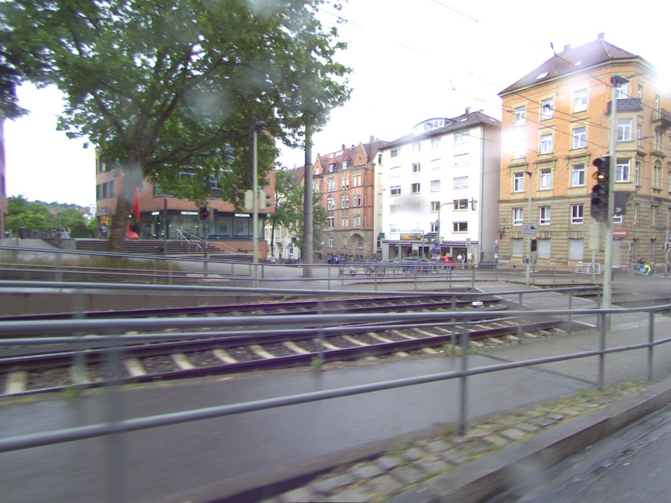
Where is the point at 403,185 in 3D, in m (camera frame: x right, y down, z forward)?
(10.01, -9.44, 61.48)

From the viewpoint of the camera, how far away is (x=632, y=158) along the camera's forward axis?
128 feet

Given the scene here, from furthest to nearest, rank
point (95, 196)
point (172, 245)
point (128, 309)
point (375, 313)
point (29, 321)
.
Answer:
point (95, 196)
point (172, 245)
point (375, 313)
point (128, 309)
point (29, 321)

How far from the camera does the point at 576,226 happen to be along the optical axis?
41992 millimetres

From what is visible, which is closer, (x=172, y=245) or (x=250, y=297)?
(x=250, y=297)

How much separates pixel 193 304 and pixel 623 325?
9801 millimetres

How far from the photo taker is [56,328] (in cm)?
692

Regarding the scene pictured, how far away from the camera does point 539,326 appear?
9603mm

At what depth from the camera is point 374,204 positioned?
224 ft

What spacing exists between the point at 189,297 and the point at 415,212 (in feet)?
169

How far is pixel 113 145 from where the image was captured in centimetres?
1870

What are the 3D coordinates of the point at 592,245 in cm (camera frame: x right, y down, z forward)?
(571, -13, 926)

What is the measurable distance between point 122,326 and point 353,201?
209ft

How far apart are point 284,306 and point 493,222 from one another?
48.2 m

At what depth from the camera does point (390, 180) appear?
209 feet

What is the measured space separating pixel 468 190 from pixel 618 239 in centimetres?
1823

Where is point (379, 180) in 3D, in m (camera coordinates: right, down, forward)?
(7.37, -11.48, 69.17)

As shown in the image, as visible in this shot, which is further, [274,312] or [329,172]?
[329,172]

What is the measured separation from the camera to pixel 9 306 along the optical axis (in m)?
8.57

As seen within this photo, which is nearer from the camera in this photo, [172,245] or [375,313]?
[375,313]

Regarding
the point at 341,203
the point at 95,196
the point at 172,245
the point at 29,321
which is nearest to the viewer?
the point at 29,321

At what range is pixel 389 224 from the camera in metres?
64.4

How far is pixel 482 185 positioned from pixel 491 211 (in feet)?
11.5
